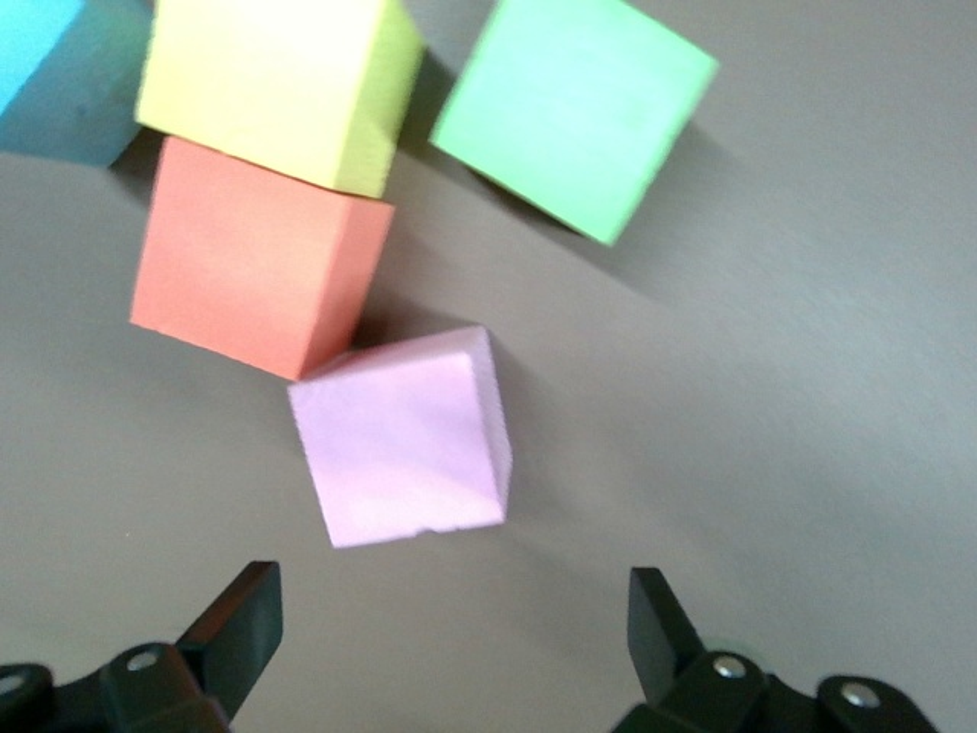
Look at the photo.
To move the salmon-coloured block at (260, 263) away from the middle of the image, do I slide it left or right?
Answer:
left
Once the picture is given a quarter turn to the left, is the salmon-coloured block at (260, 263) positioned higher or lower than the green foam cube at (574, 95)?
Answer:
lower
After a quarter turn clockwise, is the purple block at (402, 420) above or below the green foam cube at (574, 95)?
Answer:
above
